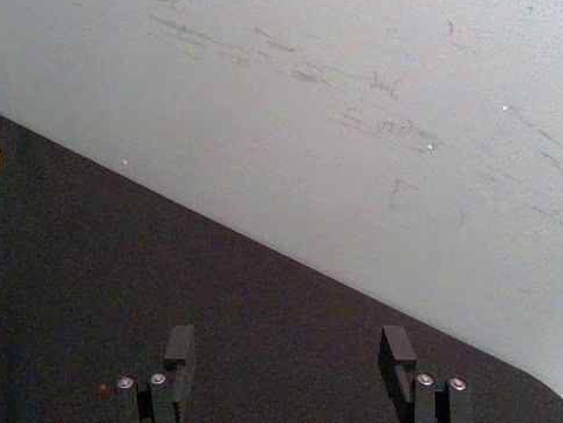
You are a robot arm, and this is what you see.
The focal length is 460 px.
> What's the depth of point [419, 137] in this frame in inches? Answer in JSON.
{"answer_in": 15.2}
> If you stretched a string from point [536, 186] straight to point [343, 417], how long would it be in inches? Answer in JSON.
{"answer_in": 9.4}
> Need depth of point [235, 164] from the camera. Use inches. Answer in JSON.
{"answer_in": 17.4}
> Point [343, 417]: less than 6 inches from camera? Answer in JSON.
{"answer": false}
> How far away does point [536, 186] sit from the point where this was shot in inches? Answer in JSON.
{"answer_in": 14.9}
